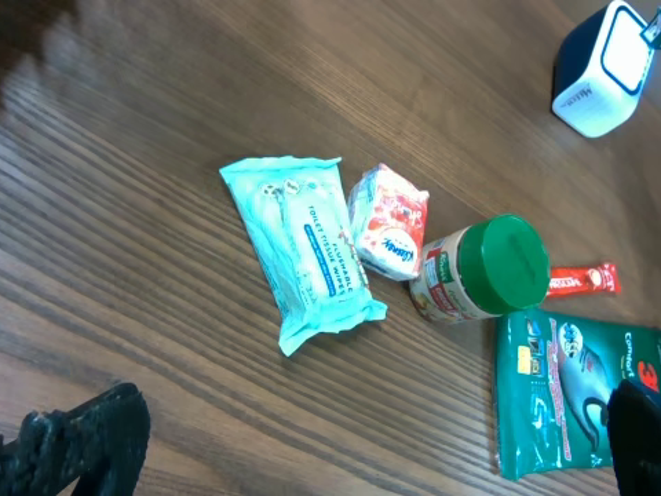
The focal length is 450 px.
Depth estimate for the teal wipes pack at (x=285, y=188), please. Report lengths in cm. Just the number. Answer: 28.5
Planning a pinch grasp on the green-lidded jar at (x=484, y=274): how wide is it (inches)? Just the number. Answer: 2.4
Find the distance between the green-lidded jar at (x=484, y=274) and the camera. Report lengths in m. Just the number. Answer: 0.283
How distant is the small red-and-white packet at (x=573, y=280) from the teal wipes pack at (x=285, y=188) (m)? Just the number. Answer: 0.308
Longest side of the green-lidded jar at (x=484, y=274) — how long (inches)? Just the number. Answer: 3.9
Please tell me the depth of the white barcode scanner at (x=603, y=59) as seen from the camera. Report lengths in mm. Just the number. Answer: 483
